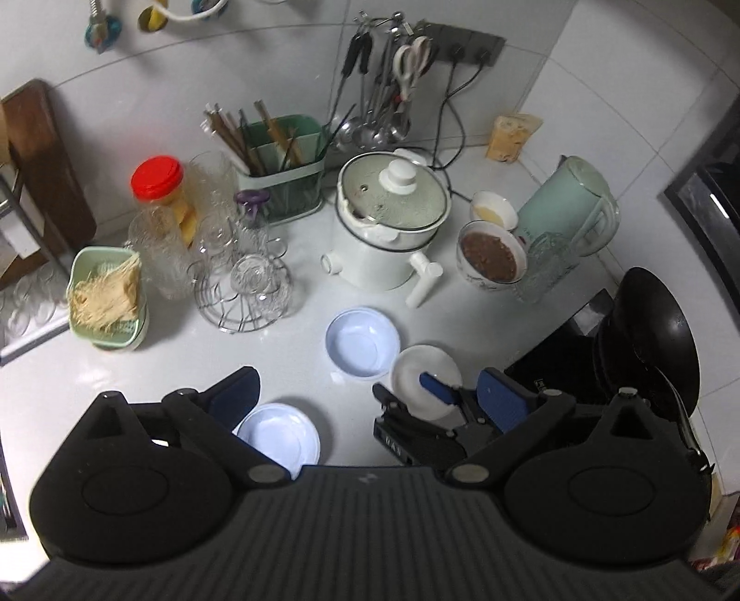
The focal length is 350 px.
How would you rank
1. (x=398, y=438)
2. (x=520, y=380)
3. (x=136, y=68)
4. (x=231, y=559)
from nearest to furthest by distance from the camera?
(x=231, y=559) < (x=398, y=438) < (x=136, y=68) < (x=520, y=380)

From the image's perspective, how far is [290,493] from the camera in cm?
5.4

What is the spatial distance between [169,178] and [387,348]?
1.434ft

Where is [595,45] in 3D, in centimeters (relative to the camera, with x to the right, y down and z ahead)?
(56.8, -61.9, 56.1)

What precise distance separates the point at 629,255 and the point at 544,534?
3.190 ft

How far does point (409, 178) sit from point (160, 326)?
0.454m

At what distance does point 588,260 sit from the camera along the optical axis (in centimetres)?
80.8

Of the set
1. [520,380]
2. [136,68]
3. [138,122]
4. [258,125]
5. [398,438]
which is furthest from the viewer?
[520,380]

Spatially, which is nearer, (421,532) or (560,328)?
(421,532)

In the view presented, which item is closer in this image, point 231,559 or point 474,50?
point 231,559

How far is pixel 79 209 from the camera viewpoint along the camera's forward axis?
0.393 metres

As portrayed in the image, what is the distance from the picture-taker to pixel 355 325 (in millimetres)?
568

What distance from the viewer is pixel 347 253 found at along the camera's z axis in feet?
1.786

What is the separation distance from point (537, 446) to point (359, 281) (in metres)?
0.524

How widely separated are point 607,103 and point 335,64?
67.1 centimetres

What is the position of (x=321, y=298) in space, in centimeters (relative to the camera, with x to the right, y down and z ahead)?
(-8.2, 1.2, 58.6)

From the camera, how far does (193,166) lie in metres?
0.482

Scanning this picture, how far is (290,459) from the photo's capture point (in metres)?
0.444

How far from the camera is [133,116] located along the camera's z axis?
0.388 m

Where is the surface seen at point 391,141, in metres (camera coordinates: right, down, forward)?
(0.037, -0.265, 0.574)

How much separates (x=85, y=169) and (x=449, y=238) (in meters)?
0.715

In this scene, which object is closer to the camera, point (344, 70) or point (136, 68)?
point (136, 68)

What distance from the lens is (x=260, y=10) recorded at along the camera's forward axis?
361 mm
